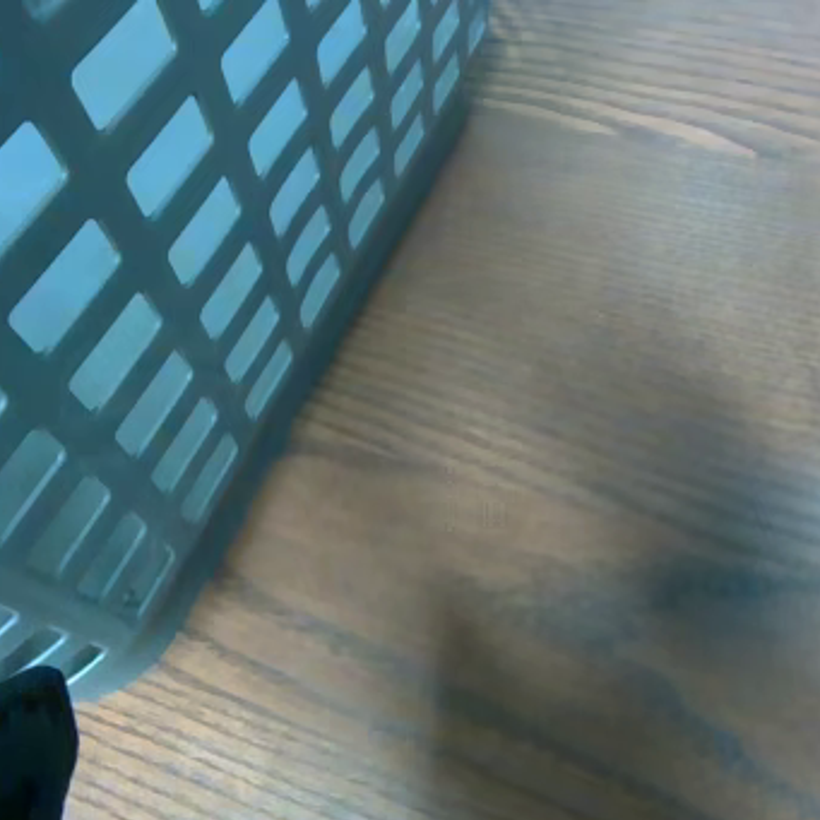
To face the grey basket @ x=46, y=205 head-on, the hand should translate 7 centimetres to the left and 5 centimetres up.
